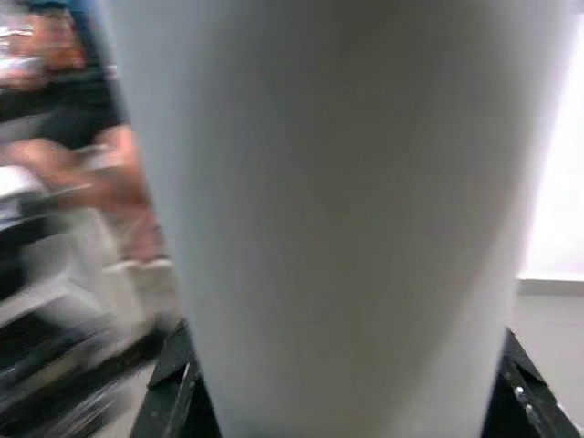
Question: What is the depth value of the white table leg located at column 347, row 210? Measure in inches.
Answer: 1.8

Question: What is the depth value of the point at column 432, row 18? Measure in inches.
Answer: 1.6

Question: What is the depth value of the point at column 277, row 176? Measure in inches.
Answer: 1.8

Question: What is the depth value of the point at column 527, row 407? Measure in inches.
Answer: 2.4

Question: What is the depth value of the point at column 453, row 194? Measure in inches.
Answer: 1.8

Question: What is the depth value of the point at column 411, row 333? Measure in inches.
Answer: 2.1

